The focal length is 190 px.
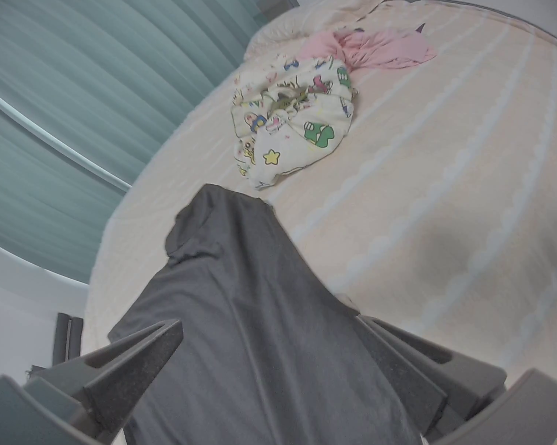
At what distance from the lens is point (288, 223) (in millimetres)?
245

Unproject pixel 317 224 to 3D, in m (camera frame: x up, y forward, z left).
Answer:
(-0.003, 0.222, -0.046)

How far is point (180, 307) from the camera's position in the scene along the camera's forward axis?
0.897ft

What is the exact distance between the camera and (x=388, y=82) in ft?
0.85

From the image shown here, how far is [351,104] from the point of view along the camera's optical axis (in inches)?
9.46

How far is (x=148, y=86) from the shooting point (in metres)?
0.96

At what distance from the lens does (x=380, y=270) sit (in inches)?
6.54

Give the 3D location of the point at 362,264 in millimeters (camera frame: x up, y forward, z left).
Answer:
(-41, 177, -82)

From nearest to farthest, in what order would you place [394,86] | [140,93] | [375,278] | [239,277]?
[375,278] → [239,277] → [394,86] → [140,93]

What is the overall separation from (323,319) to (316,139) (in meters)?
0.22

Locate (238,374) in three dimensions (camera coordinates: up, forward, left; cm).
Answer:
(-17.0, 17.5, 4.2)

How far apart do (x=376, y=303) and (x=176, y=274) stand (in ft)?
1.04

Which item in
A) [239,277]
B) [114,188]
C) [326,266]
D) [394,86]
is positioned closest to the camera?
[326,266]

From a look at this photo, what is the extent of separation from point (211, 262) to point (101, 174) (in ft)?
5.28

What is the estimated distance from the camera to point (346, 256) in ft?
0.62

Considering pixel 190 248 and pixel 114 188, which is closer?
pixel 190 248

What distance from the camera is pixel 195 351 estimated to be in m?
0.22

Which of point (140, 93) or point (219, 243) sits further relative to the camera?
point (140, 93)

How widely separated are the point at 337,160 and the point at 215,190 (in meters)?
0.21

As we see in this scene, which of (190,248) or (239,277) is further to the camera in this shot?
(190,248)

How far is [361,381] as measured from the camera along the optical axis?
0.407 ft

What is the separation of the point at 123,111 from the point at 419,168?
1636 millimetres

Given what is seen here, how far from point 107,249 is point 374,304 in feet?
3.90
